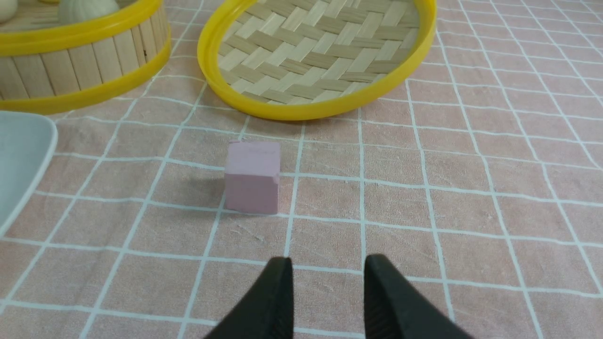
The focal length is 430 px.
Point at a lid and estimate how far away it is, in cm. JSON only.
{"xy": [320, 52], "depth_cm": 41.2}
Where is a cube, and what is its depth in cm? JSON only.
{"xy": [252, 176], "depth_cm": 26.3}
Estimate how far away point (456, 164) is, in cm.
33.4
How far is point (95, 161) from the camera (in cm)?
31.3
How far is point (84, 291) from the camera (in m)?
0.234
